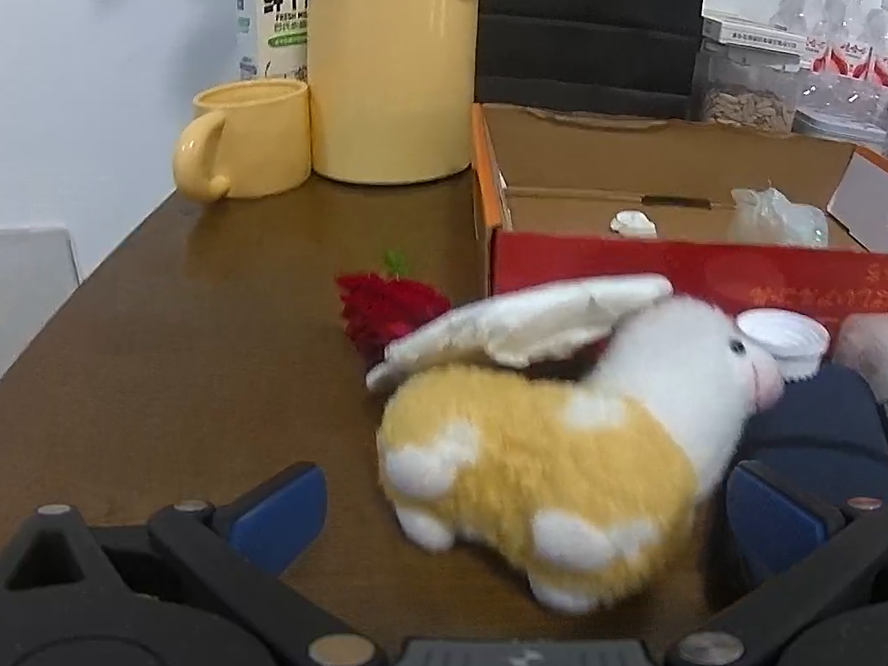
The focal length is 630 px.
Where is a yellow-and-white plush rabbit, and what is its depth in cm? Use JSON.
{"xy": [585, 480], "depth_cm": 15.9}
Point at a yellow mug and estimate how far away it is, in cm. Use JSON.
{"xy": [247, 138], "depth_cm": 42.0}
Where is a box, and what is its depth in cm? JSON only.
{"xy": [553, 175], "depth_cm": 46.5}
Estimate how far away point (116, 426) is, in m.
0.23
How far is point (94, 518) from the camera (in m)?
0.18
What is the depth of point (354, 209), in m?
0.44
